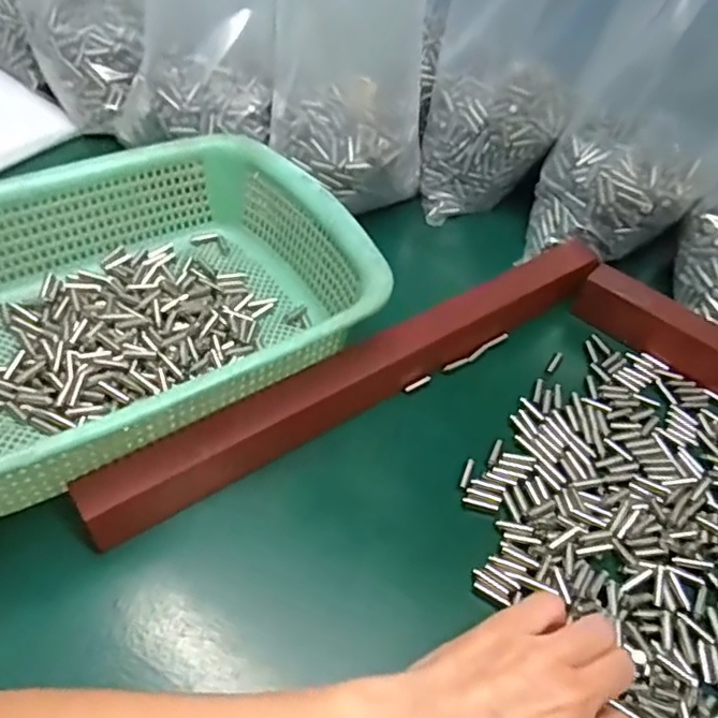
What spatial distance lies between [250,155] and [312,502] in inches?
9.77

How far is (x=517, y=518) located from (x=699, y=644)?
108mm

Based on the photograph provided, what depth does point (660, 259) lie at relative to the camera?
540mm

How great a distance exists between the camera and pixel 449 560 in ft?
1.140

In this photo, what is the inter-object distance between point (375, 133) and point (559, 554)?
33.4cm

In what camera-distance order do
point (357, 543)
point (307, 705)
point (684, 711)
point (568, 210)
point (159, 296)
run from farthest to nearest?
point (568, 210) → point (159, 296) → point (357, 543) → point (684, 711) → point (307, 705)

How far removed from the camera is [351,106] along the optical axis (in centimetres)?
50.2

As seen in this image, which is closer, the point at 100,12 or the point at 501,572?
the point at 501,572

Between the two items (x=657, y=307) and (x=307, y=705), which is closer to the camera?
(x=307, y=705)

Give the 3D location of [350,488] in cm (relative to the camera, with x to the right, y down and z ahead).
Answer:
(-0.5, 7.7, 37.5)

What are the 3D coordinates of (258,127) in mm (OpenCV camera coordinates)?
(-85, -197, 537)

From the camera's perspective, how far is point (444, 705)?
0.797 feet

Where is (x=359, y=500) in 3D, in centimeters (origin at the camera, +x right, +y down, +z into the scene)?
(0.0, 8.3, 37.1)

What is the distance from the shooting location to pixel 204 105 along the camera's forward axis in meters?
0.509

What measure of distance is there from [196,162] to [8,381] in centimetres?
20.2

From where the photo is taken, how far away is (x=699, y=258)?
1.532 ft

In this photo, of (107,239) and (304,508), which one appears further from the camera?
(107,239)

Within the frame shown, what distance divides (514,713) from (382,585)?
11.5cm

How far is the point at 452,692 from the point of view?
0.809 ft

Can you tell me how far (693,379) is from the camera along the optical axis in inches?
17.57

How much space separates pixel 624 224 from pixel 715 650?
0.305 m

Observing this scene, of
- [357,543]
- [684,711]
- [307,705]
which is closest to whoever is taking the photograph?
[307,705]

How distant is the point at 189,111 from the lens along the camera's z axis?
0.505 meters
